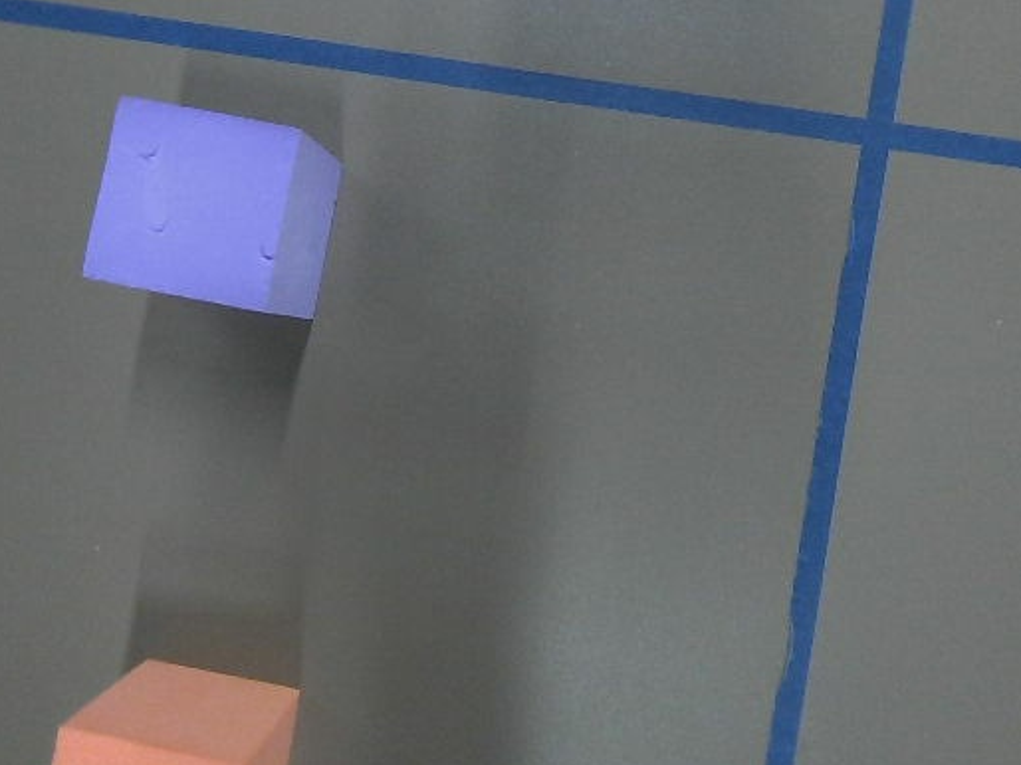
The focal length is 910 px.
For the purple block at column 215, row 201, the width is 7.9 cm.
